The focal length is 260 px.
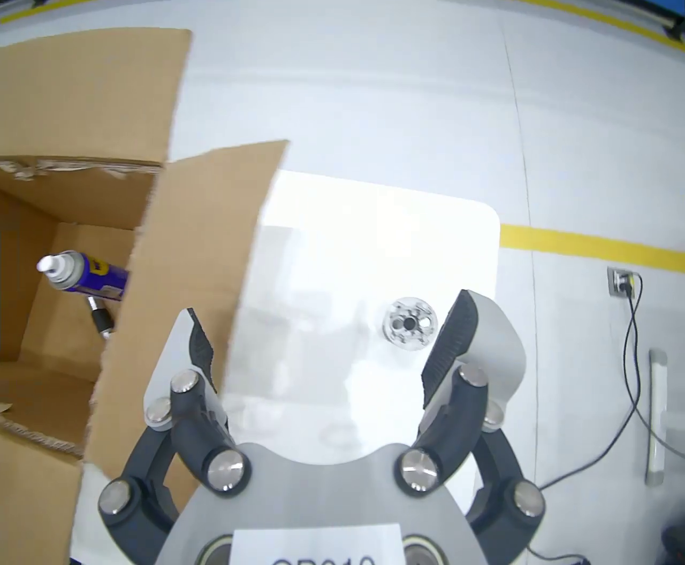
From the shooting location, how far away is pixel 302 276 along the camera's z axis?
0.356m

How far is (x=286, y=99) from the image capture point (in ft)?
3.782

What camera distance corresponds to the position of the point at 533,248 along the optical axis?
36.91 inches

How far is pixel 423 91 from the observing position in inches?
45.29

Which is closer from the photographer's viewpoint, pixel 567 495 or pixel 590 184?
pixel 567 495

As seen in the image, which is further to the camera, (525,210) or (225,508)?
(525,210)

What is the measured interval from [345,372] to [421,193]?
0.888ft

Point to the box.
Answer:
(176, 256)

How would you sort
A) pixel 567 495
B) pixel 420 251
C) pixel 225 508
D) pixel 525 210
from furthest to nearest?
pixel 525 210, pixel 567 495, pixel 420 251, pixel 225 508

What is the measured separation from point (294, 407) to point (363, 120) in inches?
47.15

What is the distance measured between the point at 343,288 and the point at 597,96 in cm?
183.4

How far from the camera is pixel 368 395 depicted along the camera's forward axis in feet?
1.054

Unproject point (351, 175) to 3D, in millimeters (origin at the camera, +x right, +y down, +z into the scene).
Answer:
(77, -441, 1051)

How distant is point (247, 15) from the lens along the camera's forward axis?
1296 millimetres

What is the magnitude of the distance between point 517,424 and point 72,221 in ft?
3.924

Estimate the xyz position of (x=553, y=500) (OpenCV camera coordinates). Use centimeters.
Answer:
(68.5, 66.2, 73.9)

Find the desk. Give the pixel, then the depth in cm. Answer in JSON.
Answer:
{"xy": [347, 235], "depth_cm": 36.4}

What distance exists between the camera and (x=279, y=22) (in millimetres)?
1275

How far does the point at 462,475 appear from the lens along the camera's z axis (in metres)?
0.299
